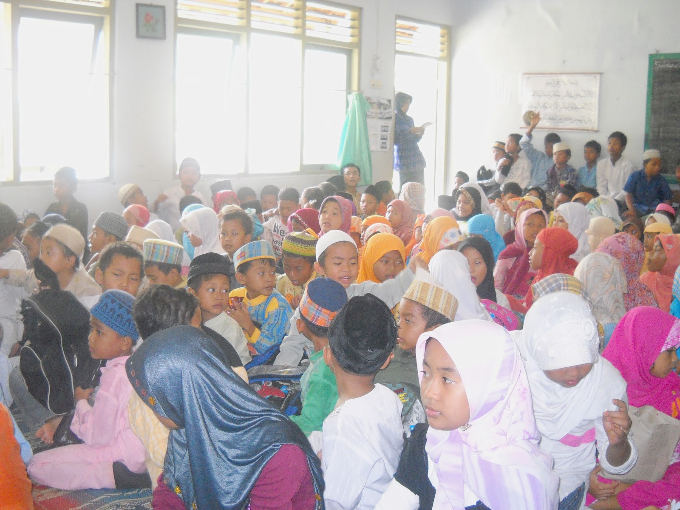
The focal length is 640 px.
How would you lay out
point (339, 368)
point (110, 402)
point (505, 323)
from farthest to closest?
point (505, 323) > point (110, 402) > point (339, 368)

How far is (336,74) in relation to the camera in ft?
26.6

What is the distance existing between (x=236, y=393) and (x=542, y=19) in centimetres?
827

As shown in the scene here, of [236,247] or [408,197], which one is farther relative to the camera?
[408,197]

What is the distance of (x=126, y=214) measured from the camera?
486 centimetres

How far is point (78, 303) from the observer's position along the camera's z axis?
268cm

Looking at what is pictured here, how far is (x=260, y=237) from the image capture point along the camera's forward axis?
4.57 m

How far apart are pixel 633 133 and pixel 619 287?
537 centimetres

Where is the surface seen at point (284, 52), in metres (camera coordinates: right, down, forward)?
(-0.64, -2.37, 7.46)

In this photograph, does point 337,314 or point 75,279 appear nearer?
point 337,314

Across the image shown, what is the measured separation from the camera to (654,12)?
7531 mm

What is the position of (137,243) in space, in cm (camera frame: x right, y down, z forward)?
(-117, -7, 368)

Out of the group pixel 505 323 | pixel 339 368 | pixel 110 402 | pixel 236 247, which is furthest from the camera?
pixel 236 247

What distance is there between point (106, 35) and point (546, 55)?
5553 mm

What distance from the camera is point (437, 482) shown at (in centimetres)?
148

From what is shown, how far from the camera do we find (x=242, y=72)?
7109 mm

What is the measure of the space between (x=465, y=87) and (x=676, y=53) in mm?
2832

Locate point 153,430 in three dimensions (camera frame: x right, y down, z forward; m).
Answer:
(-0.55, 0.52, 1.88)

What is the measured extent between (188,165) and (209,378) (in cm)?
500

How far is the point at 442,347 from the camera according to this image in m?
1.41

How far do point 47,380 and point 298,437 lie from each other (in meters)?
1.44

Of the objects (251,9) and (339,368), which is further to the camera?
(251,9)

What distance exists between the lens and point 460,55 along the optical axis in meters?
9.30
